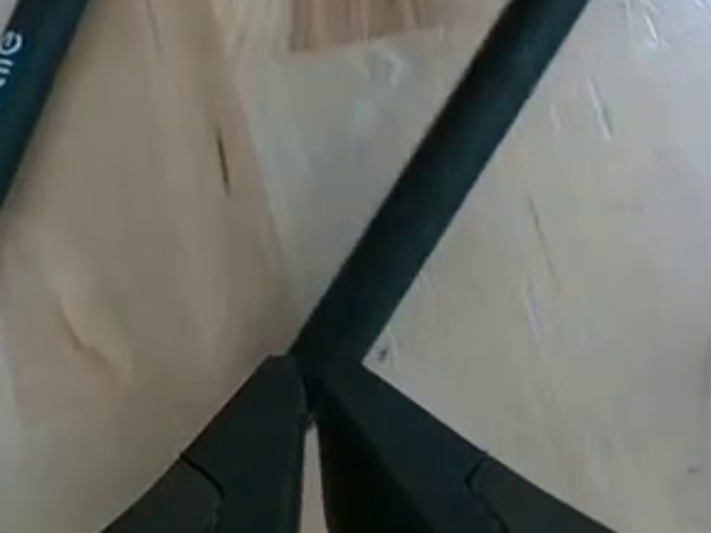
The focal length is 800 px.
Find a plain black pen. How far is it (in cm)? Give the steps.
Location: (512, 57)
Opposite edges: (465, 72), (522, 108)
Span in pixels = √((522 − 465)² + (108 − 72)²) = 67 px
Actual span ≈ 1.0 cm
Depth = focal length × actual span ÷ span in pixels = 800 × 1.0 ÷ 67 = 11.9 cm
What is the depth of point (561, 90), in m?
0.13
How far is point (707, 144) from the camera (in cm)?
13.4
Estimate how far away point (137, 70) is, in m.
0.13
